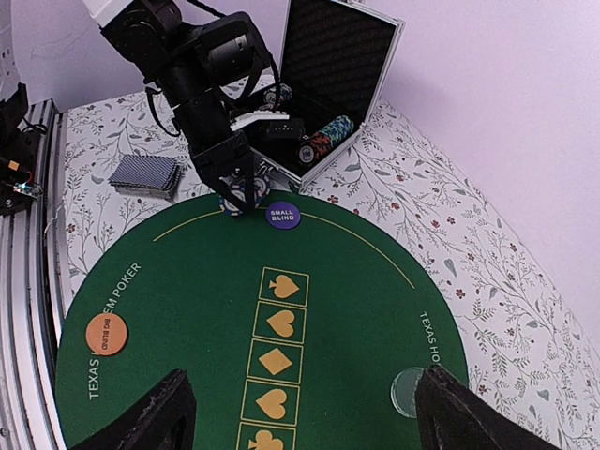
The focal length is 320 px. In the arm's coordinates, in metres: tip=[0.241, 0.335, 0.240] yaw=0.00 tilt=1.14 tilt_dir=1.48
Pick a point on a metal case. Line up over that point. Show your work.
Metal case: at (277, 171)
Going straight down, the gripper lands at: (258, 425)
Gap right in the image ≈ 0.006 m
Gap up in the image ≈ 0.326 m
Image right, in the arm's axes = (cos(yaw), sin(yaw)) = (cos(0.00), sin(0.00)) = (1.000, 0.000)
Image up, in the arm's axes = (-sin(yaw), cos(yaw)) = (0.000, 1.000)
Move = gap right × image right + gap up × image up = 0.006 × (1.000, 0.000) + 0.326 × (0.000, 1.000) = (0.006, 0.326) m
Target = tip + move = (0.241, 0.335) + (0.006, 0.326) = (0.247, 0.661) m
Distance to move = √(0.006² + 0.326²) = 0.326 m
Lined up to begin with (within 0.02 m)? 0.326 ≥ 0.02, so no
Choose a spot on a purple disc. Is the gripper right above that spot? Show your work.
Purple disc: at (284, 216)
Going straight down, the gripper lands at: (258, 425)
Gap right in the image ≈ 0.021 m
Gap up in the image ≈ 0.262 m
Image right, in the arm's axes = (cos(yaw), sin(yaw)) = (cos(0.00), sin(0.00)) = (1.000, 0.000)
Image up, in the arm's axes = (-sin(yaw), cos(yaw)) = (0.000, 1.000)
Move = gap right × image right + gap up × image up = 0.021 × (1.000, 0.000) + 0.262 × (0.000, 1.000) = (0.021, 0.262) m
Target = tip + move = (0.241, 0.335) + (0.021, 0.262) = (0.262, 0.597) m
Distance to move = √(0.021² + 0.262²) = 0.263 m
Lined up (within 0.02 m)? 0.263 ≥ 0.02, so no
